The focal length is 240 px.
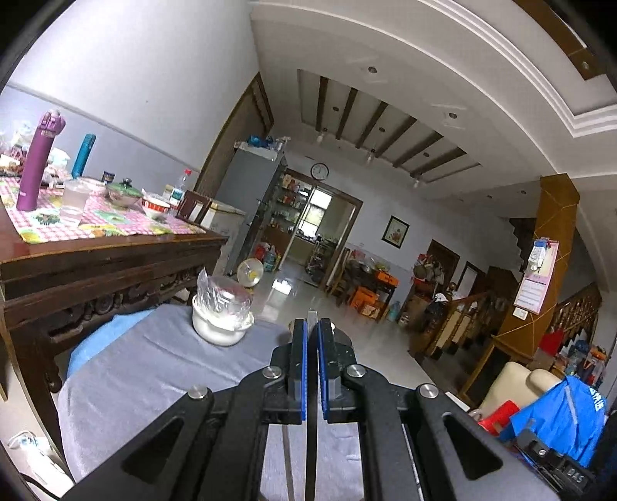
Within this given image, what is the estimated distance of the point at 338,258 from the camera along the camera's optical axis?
16.139 ft

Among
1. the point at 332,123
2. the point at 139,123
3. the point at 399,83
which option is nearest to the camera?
the point at 139,123

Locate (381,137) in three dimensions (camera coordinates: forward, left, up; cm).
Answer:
(316.8, -113.3, 197.3)

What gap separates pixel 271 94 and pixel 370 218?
314.7cm

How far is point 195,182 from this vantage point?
2.341m

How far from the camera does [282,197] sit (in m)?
4.851

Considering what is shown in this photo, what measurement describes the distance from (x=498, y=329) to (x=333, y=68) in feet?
13.678

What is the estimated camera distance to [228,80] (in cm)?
176.1

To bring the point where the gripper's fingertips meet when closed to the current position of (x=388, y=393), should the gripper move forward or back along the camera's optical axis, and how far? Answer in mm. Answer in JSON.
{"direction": "back", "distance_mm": 65}

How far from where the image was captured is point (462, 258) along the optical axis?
492.2 cm

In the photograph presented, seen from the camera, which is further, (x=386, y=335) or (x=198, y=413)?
(x=386, y=335)

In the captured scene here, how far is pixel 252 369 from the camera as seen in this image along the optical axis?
55.4cm

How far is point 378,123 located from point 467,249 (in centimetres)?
394.9

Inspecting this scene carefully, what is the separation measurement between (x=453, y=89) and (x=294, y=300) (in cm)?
328.6

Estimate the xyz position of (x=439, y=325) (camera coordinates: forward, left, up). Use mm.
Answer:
(2929, -1879, -873)

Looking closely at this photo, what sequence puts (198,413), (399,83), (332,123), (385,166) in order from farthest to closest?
(385,166)
(332,123)
(399,83)
(198,413)

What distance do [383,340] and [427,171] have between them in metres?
2.852

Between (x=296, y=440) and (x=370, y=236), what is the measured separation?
478.6 centimetres

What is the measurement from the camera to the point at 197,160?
213.7 cm

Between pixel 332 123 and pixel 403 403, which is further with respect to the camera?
pixel 332 123

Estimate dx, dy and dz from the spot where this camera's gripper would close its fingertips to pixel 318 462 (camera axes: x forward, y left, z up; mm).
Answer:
(199, -20, -337)

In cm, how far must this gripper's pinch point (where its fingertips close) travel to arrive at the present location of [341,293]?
466.1

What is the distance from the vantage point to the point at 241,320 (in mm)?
583

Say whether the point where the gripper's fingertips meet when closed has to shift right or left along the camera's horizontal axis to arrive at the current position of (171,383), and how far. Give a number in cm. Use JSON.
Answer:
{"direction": "left", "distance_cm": 26.9}

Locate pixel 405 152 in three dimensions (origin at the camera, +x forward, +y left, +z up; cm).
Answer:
(327.2, -155.9, 181.1)

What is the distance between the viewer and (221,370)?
0.493 metres

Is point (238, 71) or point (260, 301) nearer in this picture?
point (238, 71)
